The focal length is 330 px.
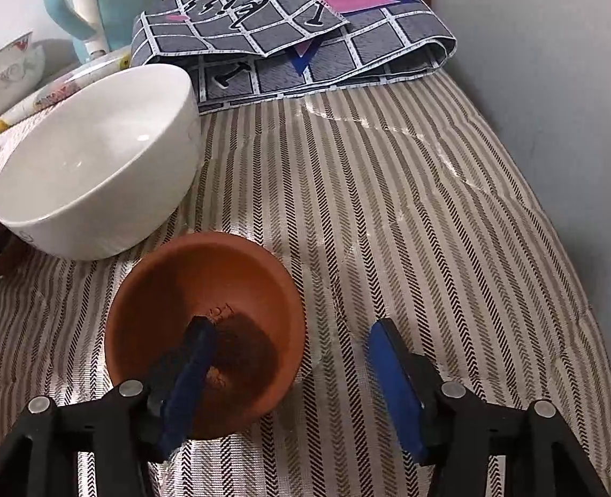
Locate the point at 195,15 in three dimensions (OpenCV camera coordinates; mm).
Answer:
(-101, -218, 239)

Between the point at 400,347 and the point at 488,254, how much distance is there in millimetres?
75

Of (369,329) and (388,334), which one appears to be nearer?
(388,334)

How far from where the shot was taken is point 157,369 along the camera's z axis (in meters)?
0.080

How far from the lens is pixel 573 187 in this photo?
23.4 centimetres

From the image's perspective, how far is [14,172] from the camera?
0.127 m

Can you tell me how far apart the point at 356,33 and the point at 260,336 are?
23.3 cm

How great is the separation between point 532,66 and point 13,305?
0.484 meters

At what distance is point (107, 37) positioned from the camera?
0.928 feet

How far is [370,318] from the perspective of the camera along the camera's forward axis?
0.127 meters

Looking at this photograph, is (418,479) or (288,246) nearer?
(418,479)

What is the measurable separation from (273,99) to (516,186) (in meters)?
0.171

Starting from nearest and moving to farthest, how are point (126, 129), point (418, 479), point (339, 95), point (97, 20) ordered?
1. point (418, 479)
2. point (126, 129)
3. point (339, 95)
4. point (97, 20)

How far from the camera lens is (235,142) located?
0.640 feet

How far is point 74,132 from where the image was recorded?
0.160 meters

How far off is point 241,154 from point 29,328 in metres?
0.164

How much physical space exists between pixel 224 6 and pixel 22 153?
0.219 meters

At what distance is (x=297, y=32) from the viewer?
0.218 metres

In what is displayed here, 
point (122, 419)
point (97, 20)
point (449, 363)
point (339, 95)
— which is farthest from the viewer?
point (97, 20)

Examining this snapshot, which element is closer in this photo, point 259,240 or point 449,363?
point 449,363

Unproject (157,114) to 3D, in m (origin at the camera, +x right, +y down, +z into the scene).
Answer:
(-0.083, -0.076, 0.162)

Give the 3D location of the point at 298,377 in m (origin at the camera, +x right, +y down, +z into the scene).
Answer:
(-0.002, 0.048, 0.116)

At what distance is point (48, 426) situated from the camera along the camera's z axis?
0.051 meters
